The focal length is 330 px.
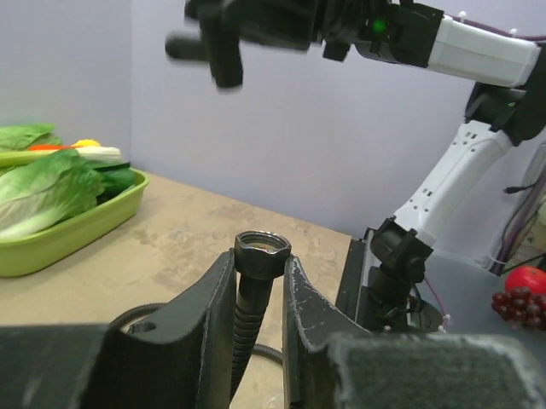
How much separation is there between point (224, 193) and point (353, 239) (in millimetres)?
387

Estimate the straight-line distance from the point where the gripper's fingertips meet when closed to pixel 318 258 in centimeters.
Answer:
56.4

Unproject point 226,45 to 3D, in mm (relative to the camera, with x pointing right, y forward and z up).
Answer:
(-35, 220, 108)

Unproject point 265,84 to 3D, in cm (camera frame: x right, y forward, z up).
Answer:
(-3.1, 81.6, 30.1)

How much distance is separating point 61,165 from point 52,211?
0.068 meters

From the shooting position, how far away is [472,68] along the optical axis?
39.6 cm

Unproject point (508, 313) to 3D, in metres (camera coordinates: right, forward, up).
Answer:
(0.414, 0.590, -0.192)

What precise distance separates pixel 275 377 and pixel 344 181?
0.533 meters

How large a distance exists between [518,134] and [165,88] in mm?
815

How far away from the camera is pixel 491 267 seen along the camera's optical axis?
2.524ft

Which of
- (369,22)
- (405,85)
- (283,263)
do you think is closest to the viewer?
(283,263)

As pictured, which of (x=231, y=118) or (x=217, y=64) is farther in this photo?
(x=231, y=118)

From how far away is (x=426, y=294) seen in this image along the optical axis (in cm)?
64.0

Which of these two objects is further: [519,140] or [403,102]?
[403,102]

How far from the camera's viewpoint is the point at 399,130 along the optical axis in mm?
756

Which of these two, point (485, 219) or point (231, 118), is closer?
point (485, 219)

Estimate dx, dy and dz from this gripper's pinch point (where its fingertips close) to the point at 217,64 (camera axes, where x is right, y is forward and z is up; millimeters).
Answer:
(-33, 76, 121)

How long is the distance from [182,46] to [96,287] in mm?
414

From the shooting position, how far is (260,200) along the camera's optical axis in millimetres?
930

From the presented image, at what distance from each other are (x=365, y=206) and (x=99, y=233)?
0.600 metres

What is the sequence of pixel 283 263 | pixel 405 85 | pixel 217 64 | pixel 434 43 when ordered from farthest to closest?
pixel 405 85 → pixel 434 43 → pixel 217 64 → pixel 283 263

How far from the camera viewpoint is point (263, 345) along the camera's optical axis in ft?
1.488

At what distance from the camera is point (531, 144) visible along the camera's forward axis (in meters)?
0.685

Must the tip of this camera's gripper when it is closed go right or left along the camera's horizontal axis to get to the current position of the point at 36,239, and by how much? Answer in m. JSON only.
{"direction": "left", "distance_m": 0.330}

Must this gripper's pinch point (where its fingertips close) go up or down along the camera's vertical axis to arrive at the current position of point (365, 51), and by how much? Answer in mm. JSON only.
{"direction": "up", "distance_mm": 193}

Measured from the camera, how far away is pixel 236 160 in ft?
2.993

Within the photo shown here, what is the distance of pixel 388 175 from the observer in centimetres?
79.9
